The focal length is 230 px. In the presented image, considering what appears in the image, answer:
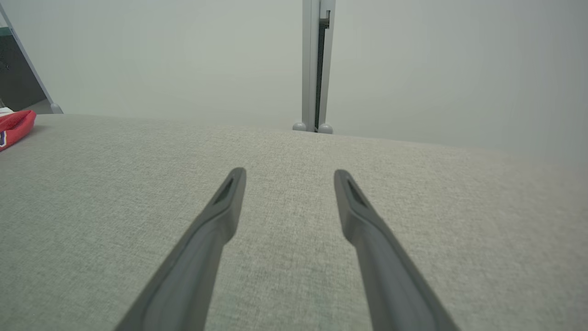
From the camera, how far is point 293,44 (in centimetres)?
49.5

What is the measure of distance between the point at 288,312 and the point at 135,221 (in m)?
0.132

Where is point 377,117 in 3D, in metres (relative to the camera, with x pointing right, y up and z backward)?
(0.208, 0.113, -0.544)

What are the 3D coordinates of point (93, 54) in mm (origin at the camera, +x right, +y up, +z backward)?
(-587, 324, -634)

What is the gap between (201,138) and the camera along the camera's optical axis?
0.288 meters

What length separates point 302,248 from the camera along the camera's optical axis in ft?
0.489

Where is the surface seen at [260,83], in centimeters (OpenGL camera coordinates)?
(-8.0, 20.1, -56.3)

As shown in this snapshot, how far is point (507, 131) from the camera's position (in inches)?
18.98

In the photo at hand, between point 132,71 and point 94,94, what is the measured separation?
8.35 inches

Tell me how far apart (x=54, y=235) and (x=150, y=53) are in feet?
1.941

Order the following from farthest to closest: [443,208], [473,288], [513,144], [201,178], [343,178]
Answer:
[513,144]
[201,178]
[443,208]
[473,288]
[343,178]

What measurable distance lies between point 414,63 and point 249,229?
48.6cm

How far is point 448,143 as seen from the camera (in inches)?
20.96

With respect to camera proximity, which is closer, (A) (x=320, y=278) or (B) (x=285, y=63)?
(A) (x=320, y=278)

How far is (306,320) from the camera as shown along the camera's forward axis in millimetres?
115

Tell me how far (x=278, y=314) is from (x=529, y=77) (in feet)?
2.027

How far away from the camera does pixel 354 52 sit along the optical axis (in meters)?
0.478

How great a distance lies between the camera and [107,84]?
682mm

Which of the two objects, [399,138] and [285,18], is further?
[399,138]

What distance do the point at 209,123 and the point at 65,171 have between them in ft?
0.568

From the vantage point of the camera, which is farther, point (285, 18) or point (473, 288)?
point (285, 18)

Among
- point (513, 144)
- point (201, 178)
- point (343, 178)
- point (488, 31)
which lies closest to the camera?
point (343, 178)

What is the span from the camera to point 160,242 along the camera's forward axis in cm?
15.2
